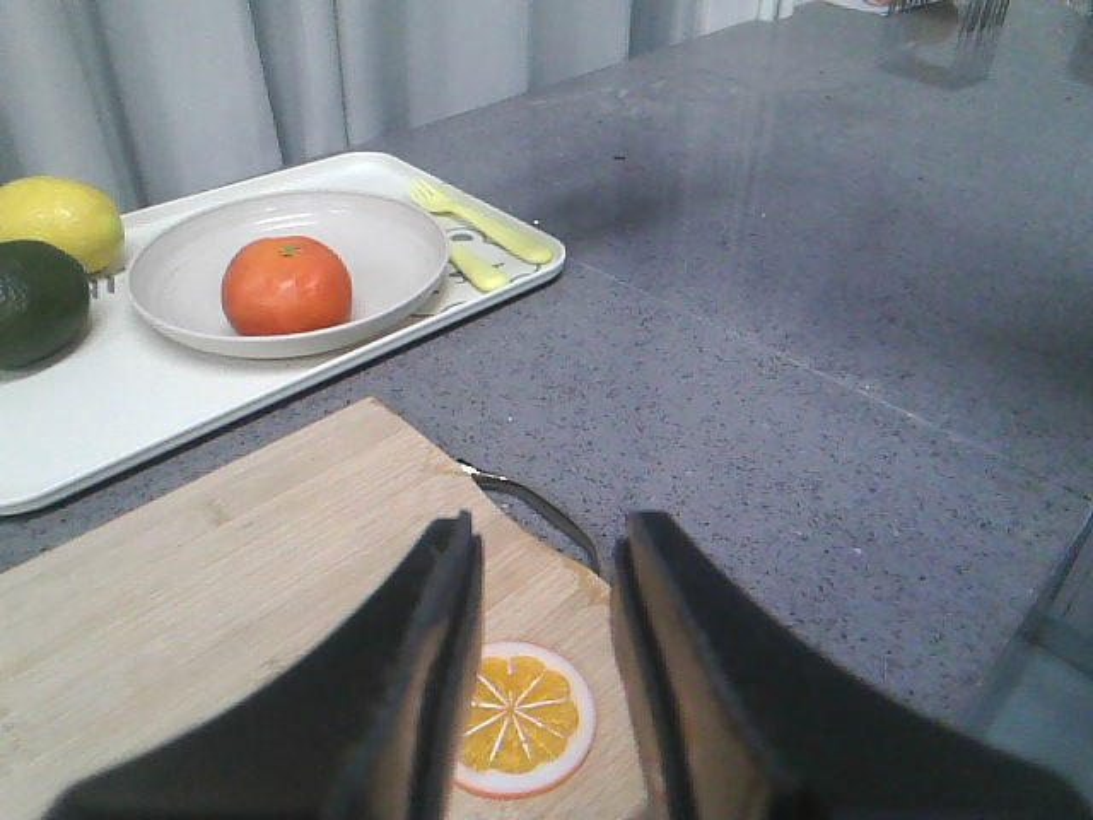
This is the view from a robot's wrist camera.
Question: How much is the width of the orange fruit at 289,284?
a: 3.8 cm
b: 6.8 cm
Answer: b

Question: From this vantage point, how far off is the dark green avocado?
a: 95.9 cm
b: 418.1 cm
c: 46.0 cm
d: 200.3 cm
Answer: c

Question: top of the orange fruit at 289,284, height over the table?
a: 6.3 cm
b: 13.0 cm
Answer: a

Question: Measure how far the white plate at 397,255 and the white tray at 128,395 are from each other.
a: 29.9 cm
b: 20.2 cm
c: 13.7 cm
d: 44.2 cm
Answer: b

